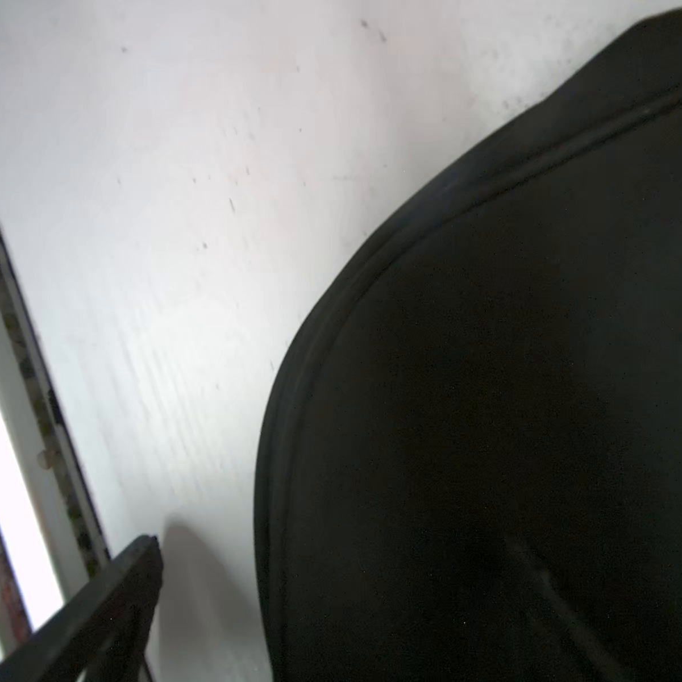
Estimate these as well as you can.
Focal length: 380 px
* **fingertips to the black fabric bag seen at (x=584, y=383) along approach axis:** 2 cm
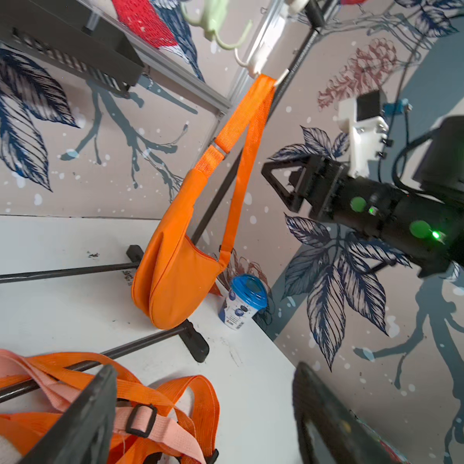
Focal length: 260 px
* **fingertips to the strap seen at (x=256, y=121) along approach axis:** 38 cm
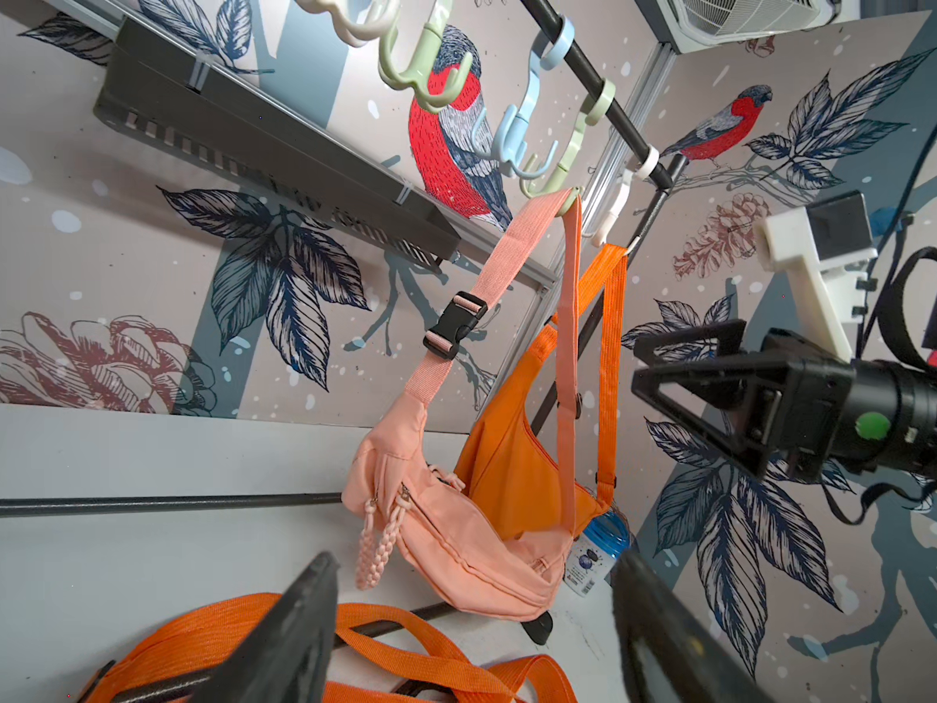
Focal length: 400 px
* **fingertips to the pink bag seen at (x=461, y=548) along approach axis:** 20 cm
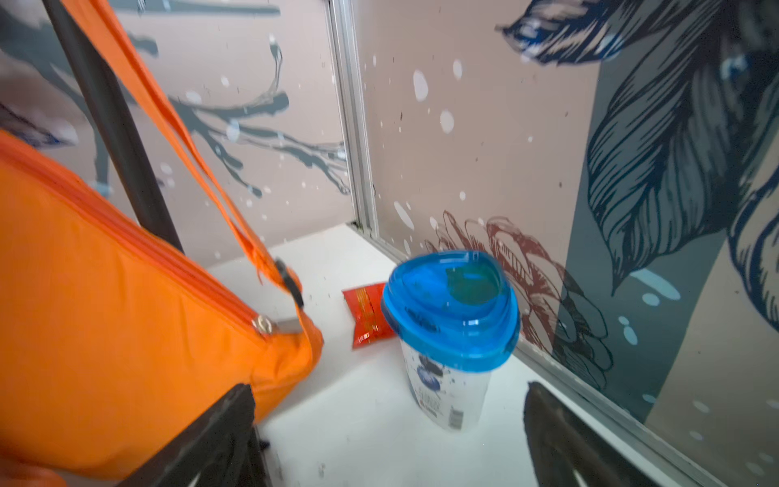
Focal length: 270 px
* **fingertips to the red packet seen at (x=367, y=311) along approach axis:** 18 cm
